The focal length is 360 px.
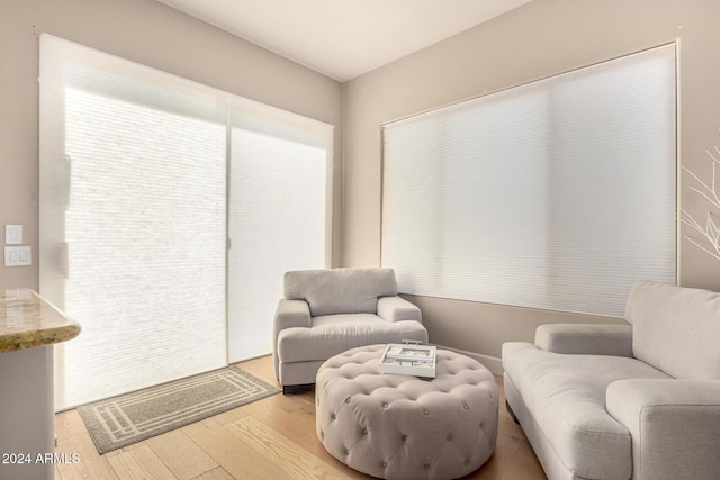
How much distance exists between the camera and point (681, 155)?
2.15m

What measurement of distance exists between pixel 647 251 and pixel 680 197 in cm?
36

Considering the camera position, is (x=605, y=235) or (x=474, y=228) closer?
(x=605, y=235)

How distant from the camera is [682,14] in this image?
215cm

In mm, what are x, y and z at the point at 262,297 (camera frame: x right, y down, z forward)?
(-898, 529, 3344)

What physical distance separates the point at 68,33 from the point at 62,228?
1.25m

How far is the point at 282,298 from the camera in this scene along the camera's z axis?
318cm

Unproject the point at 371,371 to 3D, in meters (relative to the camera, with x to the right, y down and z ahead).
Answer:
(0.06, 0.69, 1.89)

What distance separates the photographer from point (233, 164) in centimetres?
314

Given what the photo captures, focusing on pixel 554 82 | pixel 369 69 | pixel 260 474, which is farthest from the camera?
pixel 369 69

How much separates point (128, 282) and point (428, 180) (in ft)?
8.40

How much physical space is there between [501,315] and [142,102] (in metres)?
3.15

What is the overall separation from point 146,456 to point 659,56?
3679 millimetres

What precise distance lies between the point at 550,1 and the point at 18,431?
355 cm

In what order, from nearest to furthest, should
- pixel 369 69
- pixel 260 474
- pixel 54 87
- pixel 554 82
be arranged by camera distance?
pixel 260 474, pixel 54 87, pixel 554 82, pixel 369 69

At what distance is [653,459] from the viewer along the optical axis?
1142 millimetres

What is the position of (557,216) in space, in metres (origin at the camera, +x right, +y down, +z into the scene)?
(1.43, -0.17, 2.63)

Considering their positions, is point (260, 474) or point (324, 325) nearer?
point (260, 474)

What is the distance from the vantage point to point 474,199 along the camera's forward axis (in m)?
3.06

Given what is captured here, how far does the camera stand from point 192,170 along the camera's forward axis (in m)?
2.89

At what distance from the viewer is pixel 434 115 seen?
131 inches

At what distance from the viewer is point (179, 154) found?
9.21 feet

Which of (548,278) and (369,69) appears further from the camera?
(369,69)
